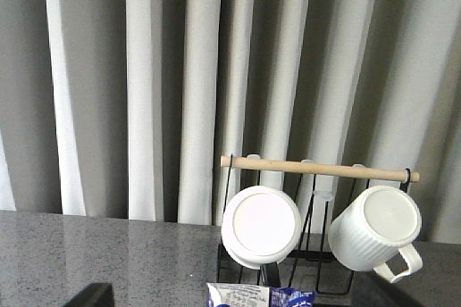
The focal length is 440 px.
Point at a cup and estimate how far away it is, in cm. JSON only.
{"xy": [379, 227], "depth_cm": 48.4}
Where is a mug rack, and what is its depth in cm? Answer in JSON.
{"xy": [267, 276], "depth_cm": 48.7}
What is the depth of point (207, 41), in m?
0.606
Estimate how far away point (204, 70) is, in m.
0.621
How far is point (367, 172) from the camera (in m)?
0.540
